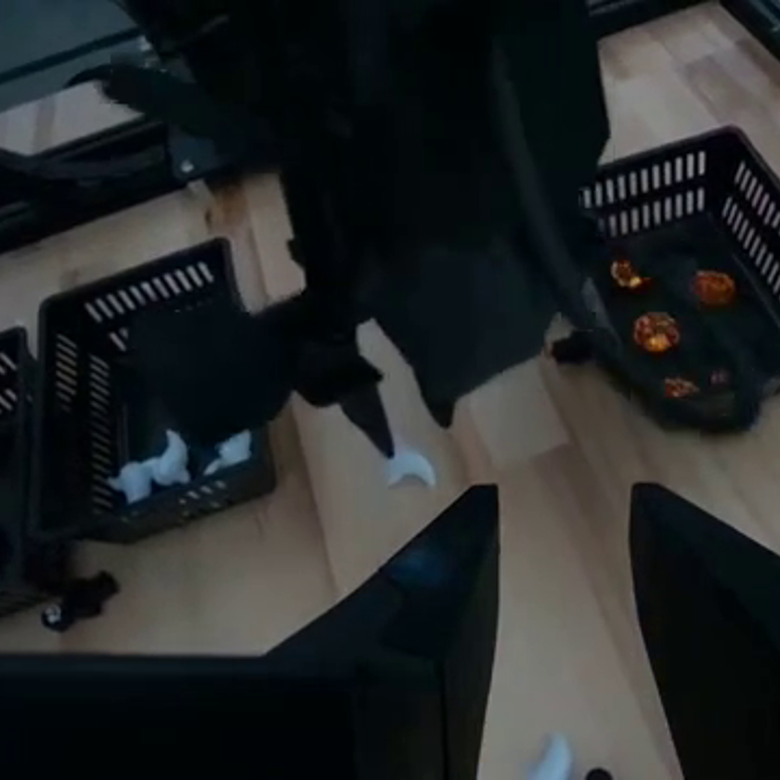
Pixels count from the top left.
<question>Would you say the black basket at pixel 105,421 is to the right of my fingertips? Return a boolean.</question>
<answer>false</answer>
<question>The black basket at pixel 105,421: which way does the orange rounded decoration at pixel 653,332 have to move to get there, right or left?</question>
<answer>left</answer>
